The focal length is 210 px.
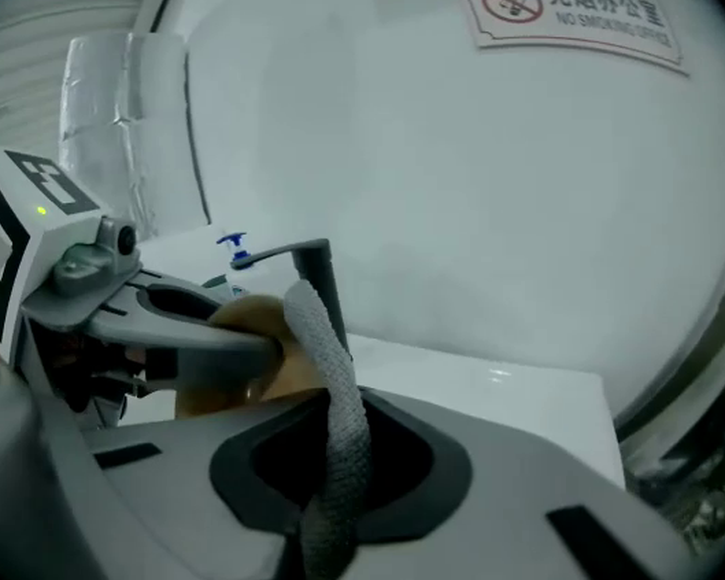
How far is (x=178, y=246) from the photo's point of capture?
0.401 m

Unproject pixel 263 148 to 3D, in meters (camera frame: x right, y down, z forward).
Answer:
(-0.176, -0.255, 0.304)

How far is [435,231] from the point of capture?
9.33 inches

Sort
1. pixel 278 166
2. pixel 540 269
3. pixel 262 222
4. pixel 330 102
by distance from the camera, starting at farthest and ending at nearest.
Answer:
pixel 262 222
pixel 278 166
pixel 330 102
pixel 540 269

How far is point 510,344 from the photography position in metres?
0.238

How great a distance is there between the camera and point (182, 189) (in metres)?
0.405

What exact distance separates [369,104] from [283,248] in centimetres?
20.7

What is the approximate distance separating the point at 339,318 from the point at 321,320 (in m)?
0.147

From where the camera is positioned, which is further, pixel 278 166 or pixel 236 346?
pixel 278 166

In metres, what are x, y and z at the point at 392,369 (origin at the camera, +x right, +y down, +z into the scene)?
(0.041, 0.107, 0.270)

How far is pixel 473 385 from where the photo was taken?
0.736ft

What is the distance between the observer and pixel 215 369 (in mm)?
88

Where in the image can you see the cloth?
(337, 406)

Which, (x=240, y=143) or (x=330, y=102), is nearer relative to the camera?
(x=330, y=102)

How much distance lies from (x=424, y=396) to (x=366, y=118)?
0.346 metres

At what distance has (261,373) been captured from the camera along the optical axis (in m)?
0.123

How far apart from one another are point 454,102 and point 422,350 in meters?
0.310

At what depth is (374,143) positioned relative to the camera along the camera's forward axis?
223 mm
